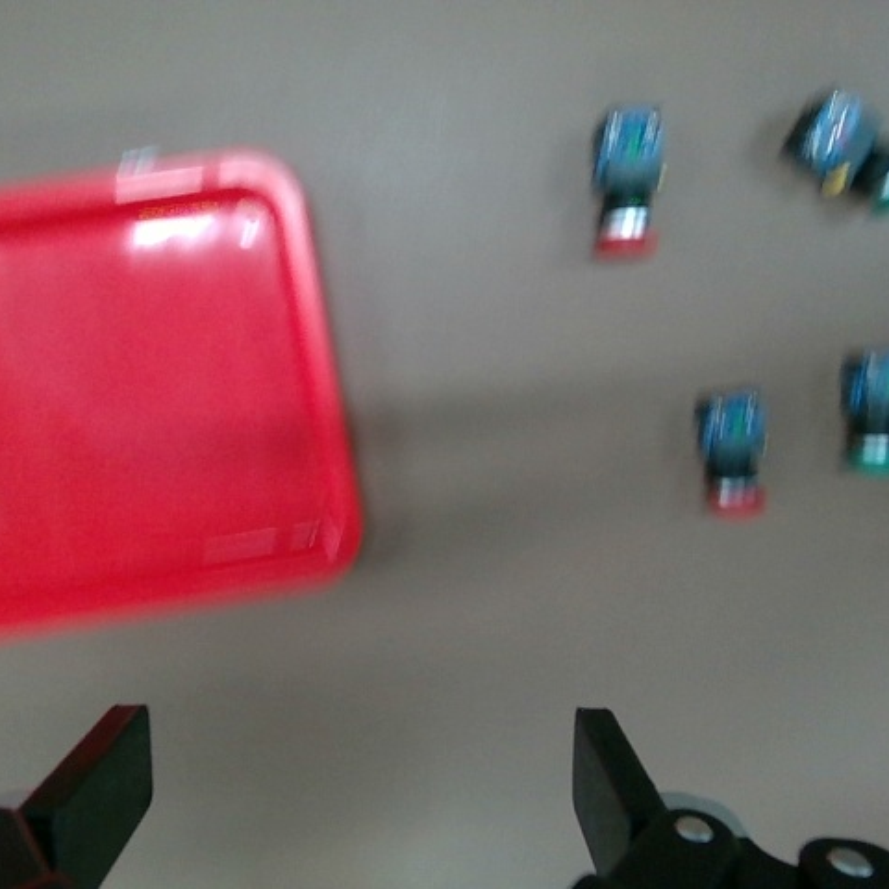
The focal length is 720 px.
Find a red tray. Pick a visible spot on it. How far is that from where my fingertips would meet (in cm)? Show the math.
Where the fingertips would meet: pixel (364, 723), depth ≈ 16.4 cm
Red tray: pixel (71, 389), depth ≈ 45.2 cm
Forward = object depth - fingertip depth = 45.2 - 16.4 = 28.8 cm
Right of the fingertips ≈ -20.4 cm
Down from the fingertips ≈ -10.2 cm
Straight-line distance = √(forward² + right² + down²) = √(28.8² + (-20.4)² + (-10.2)²) = 36.7 cm
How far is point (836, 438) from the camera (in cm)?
49.5
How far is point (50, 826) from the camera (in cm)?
11.2
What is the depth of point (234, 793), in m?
0.536
